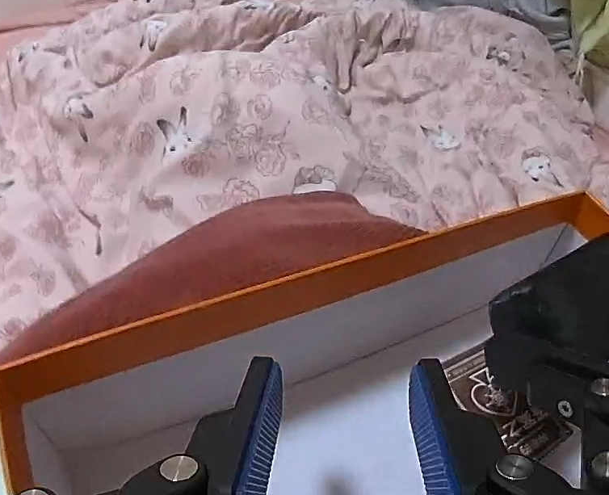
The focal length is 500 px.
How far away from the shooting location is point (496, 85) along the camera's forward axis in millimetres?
683

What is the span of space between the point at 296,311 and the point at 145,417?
6.4 cm

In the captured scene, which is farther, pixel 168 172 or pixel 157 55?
pixel 157 55

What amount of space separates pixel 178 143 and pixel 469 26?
0.705m

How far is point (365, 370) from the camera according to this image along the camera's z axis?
0.197 metres

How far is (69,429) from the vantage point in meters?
0.140

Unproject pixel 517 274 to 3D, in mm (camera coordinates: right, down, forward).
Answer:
(97, 12, 212)

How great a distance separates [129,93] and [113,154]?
0.074m

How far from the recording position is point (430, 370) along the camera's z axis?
0.112 meters

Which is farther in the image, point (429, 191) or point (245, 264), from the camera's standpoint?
point (429, 191)

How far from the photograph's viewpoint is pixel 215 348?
0.487ft

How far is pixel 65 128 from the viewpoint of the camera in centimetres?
58.3

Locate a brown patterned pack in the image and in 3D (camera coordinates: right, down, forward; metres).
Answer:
(514, 410), at (0.078, 0.062, 0.168)

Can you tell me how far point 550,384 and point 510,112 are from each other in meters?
0.622

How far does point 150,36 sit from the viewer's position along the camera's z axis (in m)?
0.758

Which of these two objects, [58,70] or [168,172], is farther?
[58,70]

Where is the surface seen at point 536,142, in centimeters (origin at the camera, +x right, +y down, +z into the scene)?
(31.2, -14.3, 61.0)

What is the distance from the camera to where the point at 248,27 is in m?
0.793
